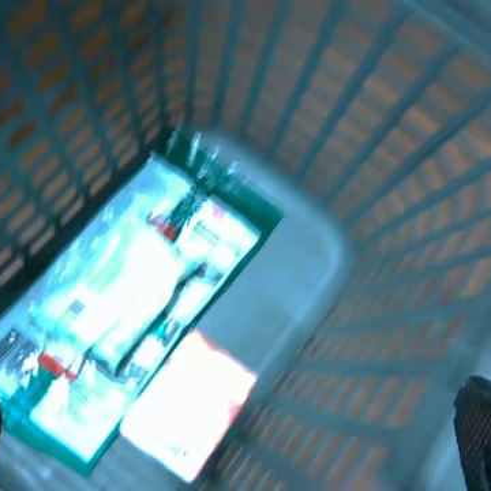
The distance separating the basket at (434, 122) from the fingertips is 25.2 cm.
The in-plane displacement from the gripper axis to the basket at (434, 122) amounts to 13.0 cm right and 2.0 cm up.
